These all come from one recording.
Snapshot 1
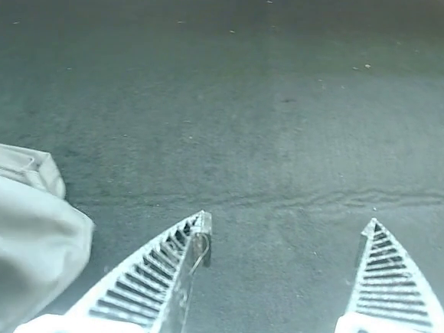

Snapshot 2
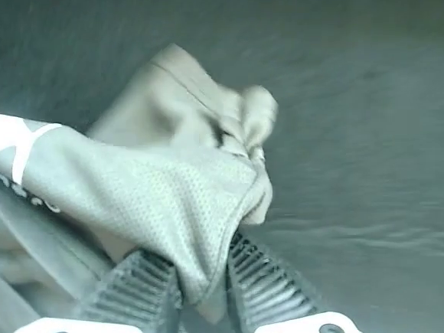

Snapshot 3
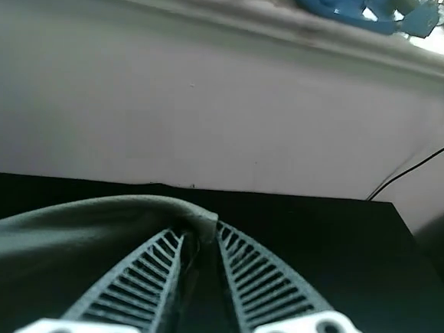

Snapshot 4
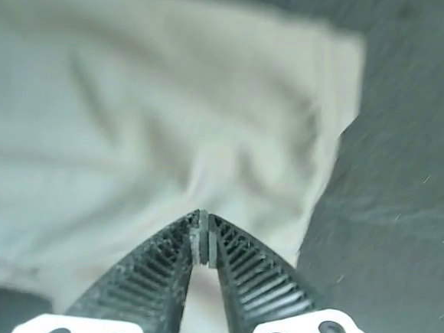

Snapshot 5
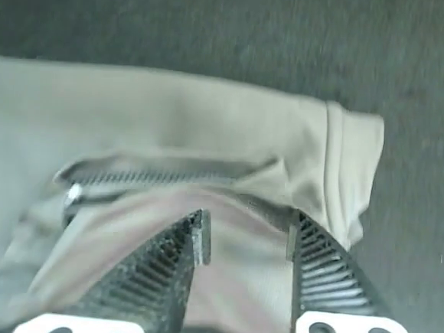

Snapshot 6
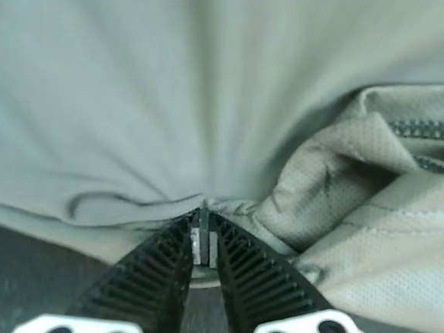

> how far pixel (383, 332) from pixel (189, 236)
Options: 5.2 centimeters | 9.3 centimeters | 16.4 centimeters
9.3 centimeters
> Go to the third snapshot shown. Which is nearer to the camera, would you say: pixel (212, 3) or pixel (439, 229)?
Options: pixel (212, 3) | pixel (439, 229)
pixel (212, 3)
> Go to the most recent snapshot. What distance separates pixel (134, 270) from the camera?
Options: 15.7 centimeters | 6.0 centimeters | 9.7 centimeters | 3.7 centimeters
9.7 centimeters
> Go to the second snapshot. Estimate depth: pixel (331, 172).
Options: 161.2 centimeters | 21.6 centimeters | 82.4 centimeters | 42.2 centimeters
21.6 centimeters
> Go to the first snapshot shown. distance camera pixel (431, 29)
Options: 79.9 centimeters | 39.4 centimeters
39.4 centimeters
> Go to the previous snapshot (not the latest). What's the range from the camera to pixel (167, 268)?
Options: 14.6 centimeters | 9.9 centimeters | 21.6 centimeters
9.9 centimeters
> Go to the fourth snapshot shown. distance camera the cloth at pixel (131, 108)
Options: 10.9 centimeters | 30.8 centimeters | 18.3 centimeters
18.3 centimeters
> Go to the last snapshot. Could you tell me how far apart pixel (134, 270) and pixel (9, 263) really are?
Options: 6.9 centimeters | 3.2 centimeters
6.9 centimeters
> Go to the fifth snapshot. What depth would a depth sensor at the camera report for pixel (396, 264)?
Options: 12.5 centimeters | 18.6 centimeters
18.6 centimeters
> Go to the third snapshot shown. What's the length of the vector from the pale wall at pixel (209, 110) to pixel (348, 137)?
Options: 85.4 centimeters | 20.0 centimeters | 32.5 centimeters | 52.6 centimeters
20.0 centimeters
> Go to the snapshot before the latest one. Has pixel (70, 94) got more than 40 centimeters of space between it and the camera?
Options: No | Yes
No
